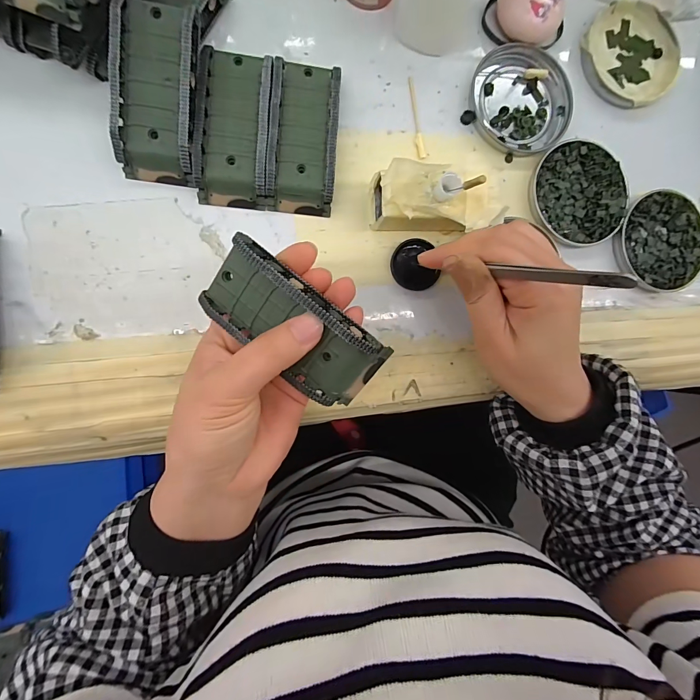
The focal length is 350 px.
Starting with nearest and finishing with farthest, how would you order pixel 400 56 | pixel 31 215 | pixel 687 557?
pixel 31 215 → pixel 400 56 → pixel 687 557

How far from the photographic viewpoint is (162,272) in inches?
9.06

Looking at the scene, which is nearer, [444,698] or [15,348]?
[444,698]

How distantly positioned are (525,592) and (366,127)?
303mm

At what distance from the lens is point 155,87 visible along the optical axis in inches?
7.93

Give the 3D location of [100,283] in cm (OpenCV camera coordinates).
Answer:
(-15.8, -4.4, 22.6)

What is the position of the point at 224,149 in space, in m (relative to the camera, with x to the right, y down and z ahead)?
(-0.079, -0.129, 0.218)

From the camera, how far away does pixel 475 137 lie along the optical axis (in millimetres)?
250

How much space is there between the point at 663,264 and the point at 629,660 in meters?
0.263

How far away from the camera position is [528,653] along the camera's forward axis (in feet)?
0.576

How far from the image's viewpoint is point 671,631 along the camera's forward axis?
8.64 inches

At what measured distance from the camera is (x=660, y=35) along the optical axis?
0.852 ft

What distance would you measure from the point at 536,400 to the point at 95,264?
0.289 metres

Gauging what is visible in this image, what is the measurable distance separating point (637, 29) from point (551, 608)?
0.420 meters

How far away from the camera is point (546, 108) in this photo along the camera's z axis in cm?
25.6

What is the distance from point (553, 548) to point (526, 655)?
206mm

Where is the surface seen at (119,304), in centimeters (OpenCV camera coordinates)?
(-14.7, -3.1, 22.8)

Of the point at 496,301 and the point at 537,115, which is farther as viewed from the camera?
the point at 537,115

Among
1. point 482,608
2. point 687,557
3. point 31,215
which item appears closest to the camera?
point 482,608

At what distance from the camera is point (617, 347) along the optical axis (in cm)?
27.2

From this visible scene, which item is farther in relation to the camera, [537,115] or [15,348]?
[537,115]

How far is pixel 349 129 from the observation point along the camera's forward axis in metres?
0.239

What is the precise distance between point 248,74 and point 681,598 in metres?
0.444
